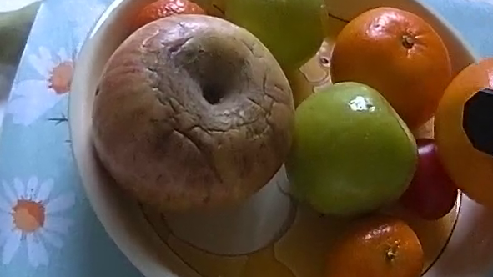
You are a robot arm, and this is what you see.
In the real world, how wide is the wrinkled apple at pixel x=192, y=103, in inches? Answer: Around 2.6 in across.
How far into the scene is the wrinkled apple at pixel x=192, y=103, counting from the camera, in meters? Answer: Roughly 0.159 m.
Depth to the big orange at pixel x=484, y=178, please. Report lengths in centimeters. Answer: Depth: 16.9 cm.
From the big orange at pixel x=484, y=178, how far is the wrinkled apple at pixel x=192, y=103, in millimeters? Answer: About 113 mm apart.
